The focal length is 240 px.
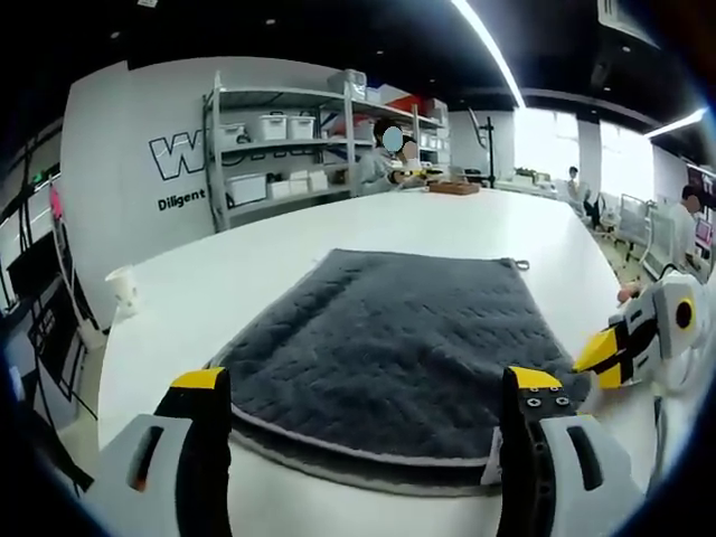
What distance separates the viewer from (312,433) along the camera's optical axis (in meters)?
0.137

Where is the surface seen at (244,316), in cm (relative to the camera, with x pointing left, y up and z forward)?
(16.4, -6.7, 29.6)

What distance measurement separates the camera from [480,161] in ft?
17.132

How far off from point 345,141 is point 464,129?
468.8 cm

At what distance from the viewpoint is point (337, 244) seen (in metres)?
0.558

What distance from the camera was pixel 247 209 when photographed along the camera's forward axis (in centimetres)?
195.3

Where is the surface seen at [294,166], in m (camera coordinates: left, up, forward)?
(0.853, 1.275, 2.709)

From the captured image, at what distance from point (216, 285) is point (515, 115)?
717.4cm

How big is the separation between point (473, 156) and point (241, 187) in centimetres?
571.9

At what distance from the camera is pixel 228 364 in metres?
0.183

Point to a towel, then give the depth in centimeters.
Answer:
(393,348), 21.8 centimeters

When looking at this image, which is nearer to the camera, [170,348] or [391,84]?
[170,348]

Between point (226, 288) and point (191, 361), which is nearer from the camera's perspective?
point (191, 361)

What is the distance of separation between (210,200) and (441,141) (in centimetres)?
434.5

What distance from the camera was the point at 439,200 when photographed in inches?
44.05

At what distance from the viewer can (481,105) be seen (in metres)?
4.601

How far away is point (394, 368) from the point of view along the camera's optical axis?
0.194 m

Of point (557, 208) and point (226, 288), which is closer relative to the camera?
point (226, 288)
